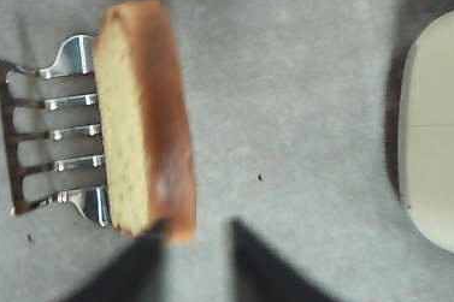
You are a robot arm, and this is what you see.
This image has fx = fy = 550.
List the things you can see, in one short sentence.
I can see a pronged metal piece, a yellow-and-brown block, part of a cream rounded object, dark gripper tips and a grey surface.
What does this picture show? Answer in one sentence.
It shows a metal piece with several prongs next to a brown-and-yellow, bread-like block on a grey surface, with part of a pale rounded object at the right edge.
how much do we shift the wrist sideways to center the fingers on the point at x=52, y=135
Left 3.6 inches
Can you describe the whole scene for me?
I'm looking at a plain grey surface with a few tiny dark specks on it. On the left, a shiny metal piece with several prongs meets a block that is pale yellow on one side and orange-brown on the other. A cream-coloured rounded object is partly in view on the right, and the blurry dark tips of my gripper are at the bottom.
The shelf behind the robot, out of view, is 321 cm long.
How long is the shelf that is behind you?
321 cm long.
